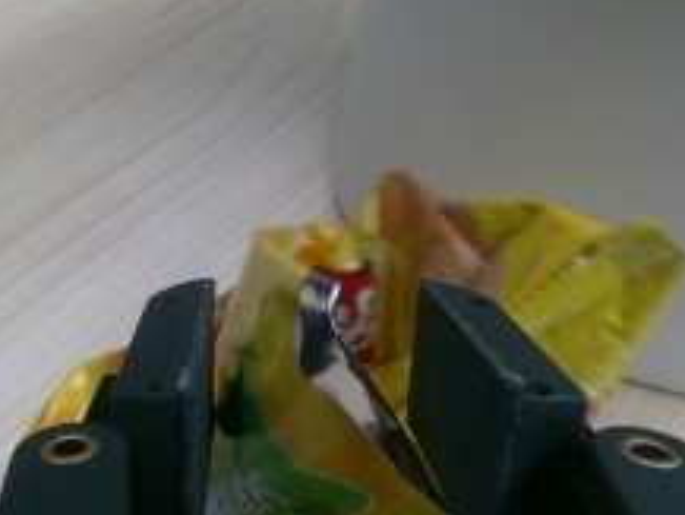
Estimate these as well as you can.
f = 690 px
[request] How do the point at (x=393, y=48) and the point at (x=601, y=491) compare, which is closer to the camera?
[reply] The point at (x=601, y=491).
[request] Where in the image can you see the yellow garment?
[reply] I can't spot any yellow garment.
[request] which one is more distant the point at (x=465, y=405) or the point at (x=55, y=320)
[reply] The point at (x=55, y=320).
